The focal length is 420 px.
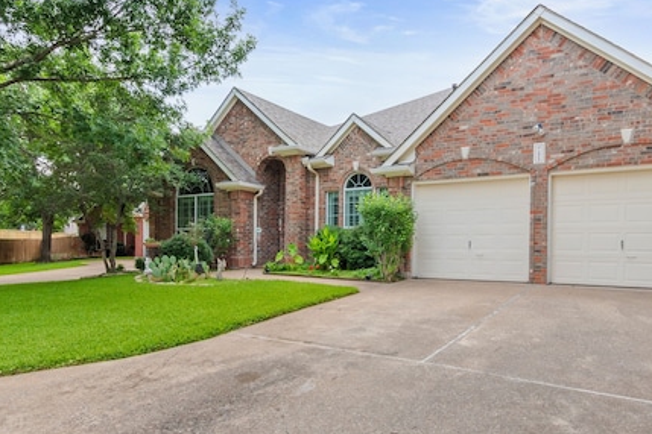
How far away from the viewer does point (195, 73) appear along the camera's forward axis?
1086cm

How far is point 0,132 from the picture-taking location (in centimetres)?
867

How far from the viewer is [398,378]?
3.67 meters

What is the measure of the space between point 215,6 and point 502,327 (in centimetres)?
988

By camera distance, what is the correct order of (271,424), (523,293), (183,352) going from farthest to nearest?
1. (523,293)
2. (183,352)
3. (271,424)

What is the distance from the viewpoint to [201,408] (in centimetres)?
318

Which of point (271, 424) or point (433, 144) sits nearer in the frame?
point (271, 424)

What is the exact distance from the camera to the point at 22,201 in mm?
15624

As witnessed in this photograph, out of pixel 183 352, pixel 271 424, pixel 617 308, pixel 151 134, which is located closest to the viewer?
pixel 271 424

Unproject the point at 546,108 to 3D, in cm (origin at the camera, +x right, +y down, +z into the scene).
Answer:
(514, -249, 971)

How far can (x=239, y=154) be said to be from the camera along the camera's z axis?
1696 centimetres

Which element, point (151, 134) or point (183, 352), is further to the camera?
point (151, 134)

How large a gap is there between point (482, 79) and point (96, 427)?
1053cm

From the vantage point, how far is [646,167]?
334 inches

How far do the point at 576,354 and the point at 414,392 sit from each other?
2.15 m

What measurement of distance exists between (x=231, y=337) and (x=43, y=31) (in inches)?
315

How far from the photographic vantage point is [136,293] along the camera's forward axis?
8861 mm

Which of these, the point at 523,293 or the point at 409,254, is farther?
the point at 409,254

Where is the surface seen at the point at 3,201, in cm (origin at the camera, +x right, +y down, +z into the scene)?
(-1370, -57, 1888)

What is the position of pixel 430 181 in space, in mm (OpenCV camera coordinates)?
(2789, -902, 11026)

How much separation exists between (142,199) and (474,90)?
10725mm

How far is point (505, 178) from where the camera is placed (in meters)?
10.1

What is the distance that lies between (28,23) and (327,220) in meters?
9.12
